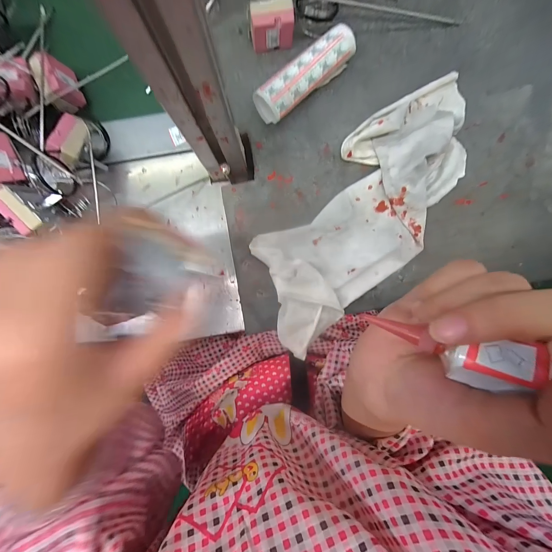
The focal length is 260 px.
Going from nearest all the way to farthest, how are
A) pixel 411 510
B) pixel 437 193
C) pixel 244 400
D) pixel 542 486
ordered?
pixel 411 510 → pixel 542 486 → pixel 437 193 → pixel 244 400

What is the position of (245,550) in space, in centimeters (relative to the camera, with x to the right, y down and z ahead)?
(-1.8, 16.3, 15.5)

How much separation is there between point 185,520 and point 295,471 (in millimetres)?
85

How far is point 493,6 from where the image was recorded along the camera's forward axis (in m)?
0.293

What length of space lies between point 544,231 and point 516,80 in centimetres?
17.5

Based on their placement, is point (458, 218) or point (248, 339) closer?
point (458, 218)

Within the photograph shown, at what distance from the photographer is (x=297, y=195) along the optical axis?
0.300m

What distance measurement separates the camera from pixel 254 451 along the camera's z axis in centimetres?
21.8

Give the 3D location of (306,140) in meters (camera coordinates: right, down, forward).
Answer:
(0.035, -0.154, 0.298)

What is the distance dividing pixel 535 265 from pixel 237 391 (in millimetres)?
402

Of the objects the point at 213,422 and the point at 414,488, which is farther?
the point at 213,422

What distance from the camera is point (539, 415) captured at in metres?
0.084

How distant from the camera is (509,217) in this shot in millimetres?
309

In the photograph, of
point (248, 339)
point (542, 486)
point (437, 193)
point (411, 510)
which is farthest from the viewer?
point (248, 339)

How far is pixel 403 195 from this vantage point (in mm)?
281

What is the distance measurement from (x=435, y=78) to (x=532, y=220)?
19.8 centimetres

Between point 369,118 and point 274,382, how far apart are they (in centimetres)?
35.1

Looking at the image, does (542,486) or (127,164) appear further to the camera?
(127,164)

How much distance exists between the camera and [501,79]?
11.71 inches

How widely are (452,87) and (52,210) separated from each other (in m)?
0.451

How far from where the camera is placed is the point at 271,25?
0.264m

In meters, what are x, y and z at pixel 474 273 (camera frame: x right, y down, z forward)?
(0.086, -0.001, 0.114)

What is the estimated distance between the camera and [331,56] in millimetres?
269
